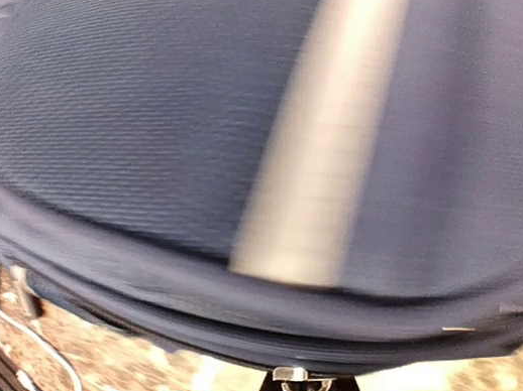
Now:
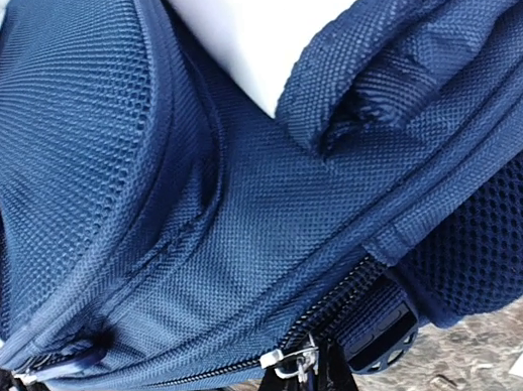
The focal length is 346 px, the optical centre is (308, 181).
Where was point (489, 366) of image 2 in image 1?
out of view
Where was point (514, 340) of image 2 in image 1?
out of view
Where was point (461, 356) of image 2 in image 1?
out of view
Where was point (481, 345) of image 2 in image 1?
out of view
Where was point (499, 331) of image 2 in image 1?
out of view
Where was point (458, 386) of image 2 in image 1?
out of view
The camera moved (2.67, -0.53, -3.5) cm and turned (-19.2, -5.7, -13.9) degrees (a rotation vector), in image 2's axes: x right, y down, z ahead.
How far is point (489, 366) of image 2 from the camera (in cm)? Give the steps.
Match in image 1: out of view, so can't triangulate
Depth by eye ≈ 19.4 cm
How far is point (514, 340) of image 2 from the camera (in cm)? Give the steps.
Match in image 1: out of view, so can't triangulate
Depth by eye ≈ 18.5 cm
